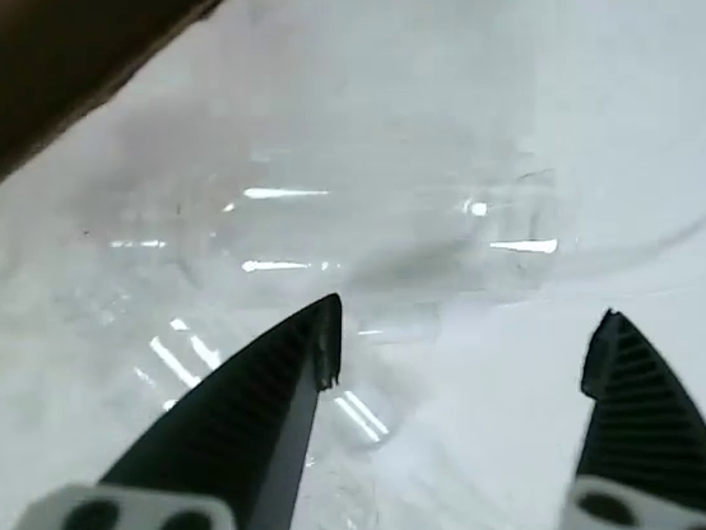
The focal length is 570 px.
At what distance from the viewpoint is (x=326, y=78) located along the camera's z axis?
0.552 ft

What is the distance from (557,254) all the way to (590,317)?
0.031 m

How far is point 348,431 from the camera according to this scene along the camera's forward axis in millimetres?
211

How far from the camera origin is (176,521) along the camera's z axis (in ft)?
0.248

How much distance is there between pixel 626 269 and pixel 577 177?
4.2cm

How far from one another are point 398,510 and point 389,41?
172mm

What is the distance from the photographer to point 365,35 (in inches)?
6.51

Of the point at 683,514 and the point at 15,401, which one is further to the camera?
the point at 15,401

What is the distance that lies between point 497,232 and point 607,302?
0.175ft

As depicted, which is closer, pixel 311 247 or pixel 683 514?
pixel 683 514

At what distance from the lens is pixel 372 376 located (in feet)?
0.673

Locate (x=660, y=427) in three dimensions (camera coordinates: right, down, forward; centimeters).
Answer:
(5.0, 2.6, 9.2)

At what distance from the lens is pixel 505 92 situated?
176 millimetres

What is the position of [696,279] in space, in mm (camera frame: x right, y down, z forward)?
(128, 5, 209)

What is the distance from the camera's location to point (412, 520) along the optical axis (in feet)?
0.752

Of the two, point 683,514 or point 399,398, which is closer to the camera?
point 683,514

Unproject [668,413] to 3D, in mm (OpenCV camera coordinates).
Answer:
(53, 25, 94)

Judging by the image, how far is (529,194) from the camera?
189 millimetres

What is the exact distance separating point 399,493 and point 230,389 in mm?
141

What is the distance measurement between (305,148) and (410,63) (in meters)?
0.040

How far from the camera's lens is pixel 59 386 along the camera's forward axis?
19.7 centimetres
